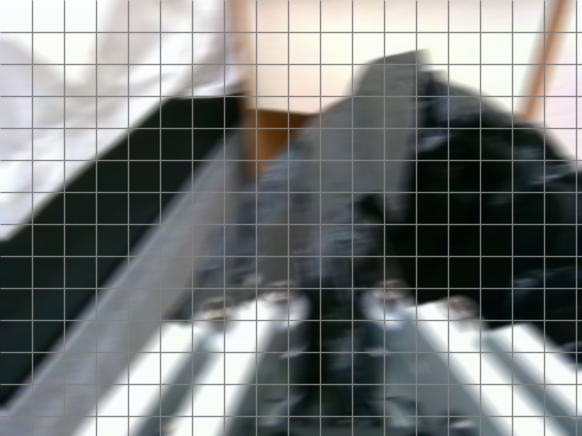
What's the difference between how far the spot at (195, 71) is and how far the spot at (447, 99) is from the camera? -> Estimated 11.4 inches.
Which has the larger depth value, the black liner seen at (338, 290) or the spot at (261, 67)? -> The spot at (261, 67) is deeper.
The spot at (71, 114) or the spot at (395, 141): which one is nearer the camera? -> The spot at (395, 141).
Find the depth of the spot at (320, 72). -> The spot at (320, 72) sits about 17.0 inches away.
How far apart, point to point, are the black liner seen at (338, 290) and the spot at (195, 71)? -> About 16.6 inches, straight-line.
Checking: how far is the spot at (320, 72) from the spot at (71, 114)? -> It comes to 11.5 inches.
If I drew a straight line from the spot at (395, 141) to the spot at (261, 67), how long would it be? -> 14.5 inches
